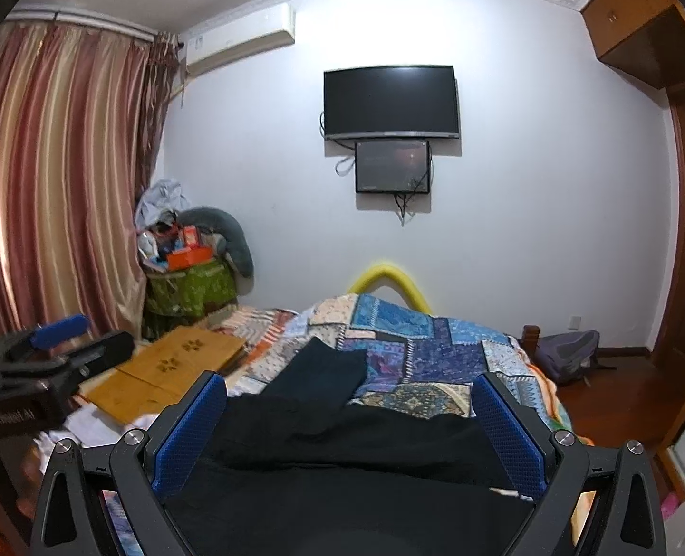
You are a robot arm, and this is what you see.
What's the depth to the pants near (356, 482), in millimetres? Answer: 318mm
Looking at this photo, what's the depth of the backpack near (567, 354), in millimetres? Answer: 1214mm
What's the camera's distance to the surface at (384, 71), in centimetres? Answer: 130.3cm
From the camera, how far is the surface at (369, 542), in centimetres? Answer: 22.3cm
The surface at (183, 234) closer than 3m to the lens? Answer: yep
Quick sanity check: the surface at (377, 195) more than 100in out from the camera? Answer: nope
